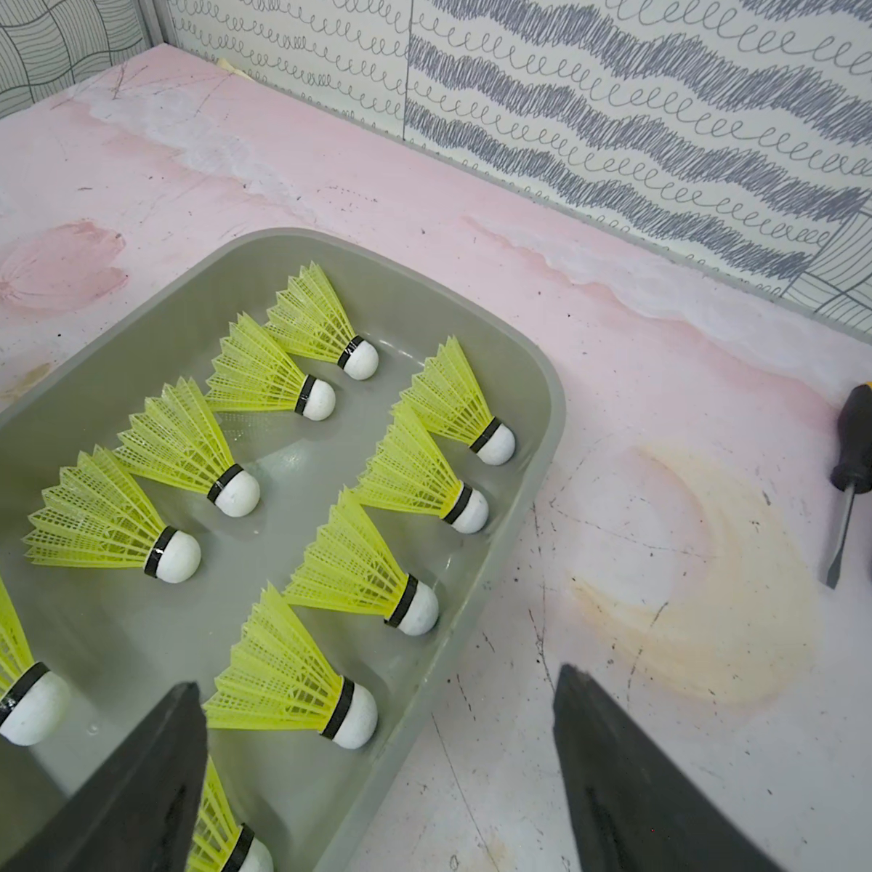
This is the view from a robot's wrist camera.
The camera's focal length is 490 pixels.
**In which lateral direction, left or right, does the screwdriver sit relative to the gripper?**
right

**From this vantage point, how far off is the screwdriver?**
approximately 32.9 cm

